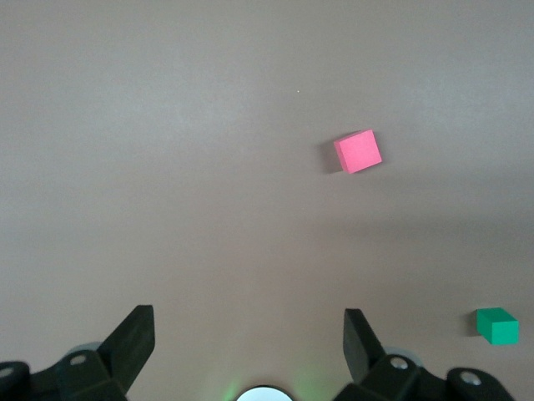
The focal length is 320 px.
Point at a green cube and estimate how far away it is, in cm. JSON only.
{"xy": [497, 325], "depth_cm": 61.9}
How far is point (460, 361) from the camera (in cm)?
69.1
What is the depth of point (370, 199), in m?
0.630
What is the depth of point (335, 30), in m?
0.573
